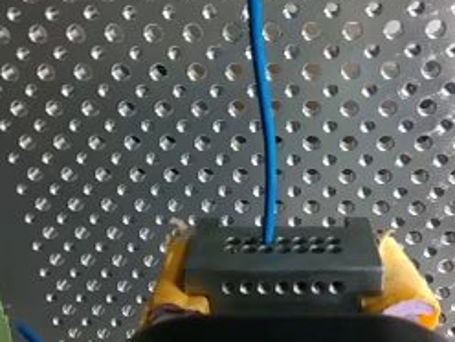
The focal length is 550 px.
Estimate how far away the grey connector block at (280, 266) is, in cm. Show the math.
True size ≈ 4.1 cm
Endpoints: (184, 267), (380, 265)
Size in pixels = √((380 - 184)² + (267 - 265)²) = 196 px
Distance from the camera = focal length × true size / size in pixels = 550 × 4.1 / 196 = 11.5 cm
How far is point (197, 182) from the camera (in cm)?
31.9
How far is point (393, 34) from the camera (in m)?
0.275
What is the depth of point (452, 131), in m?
0.295
